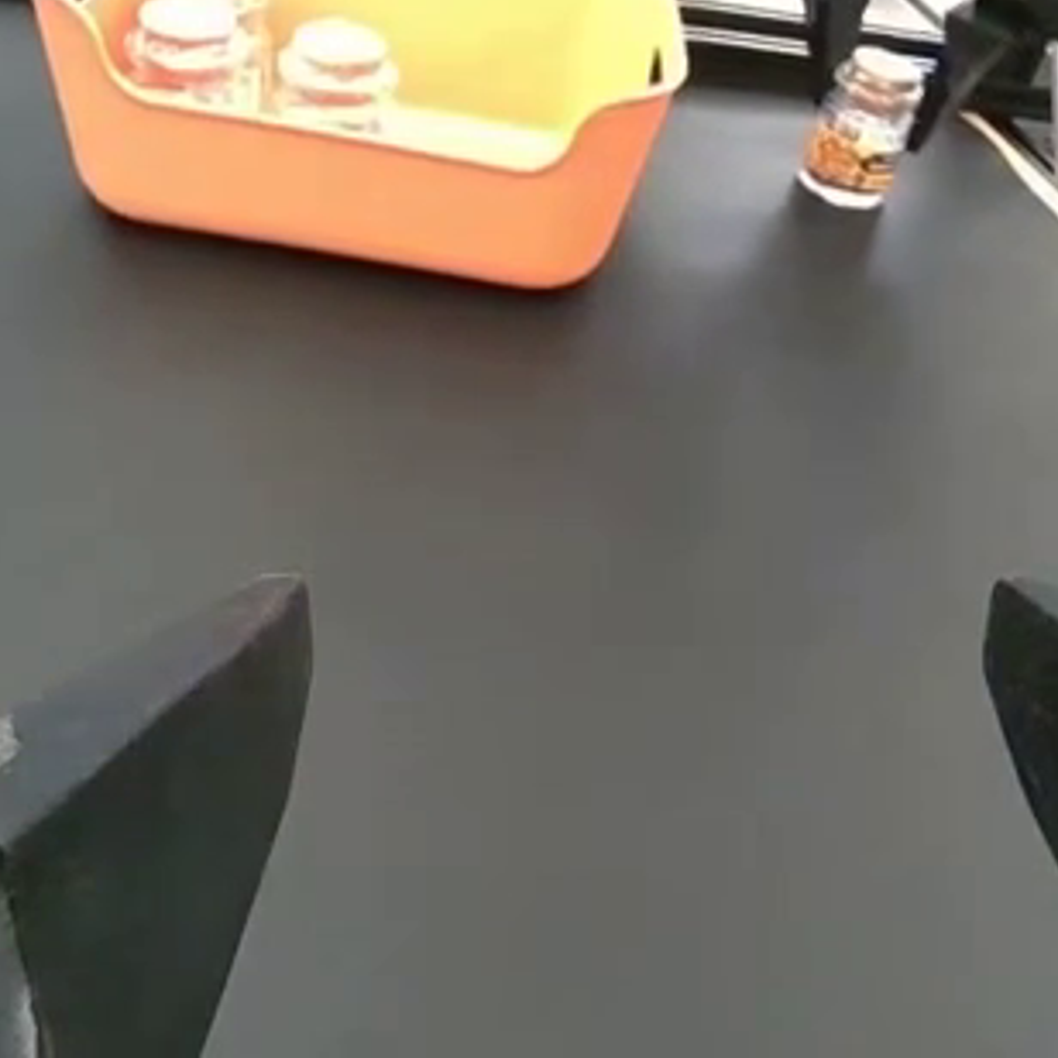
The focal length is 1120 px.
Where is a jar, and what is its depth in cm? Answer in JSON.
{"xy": [853, 152], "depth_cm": 47.2}
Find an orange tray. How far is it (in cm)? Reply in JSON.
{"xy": [530, 25], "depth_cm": 44.7}
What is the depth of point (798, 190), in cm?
49.6
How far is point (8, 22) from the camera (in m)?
0.486
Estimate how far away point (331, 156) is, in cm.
34.6
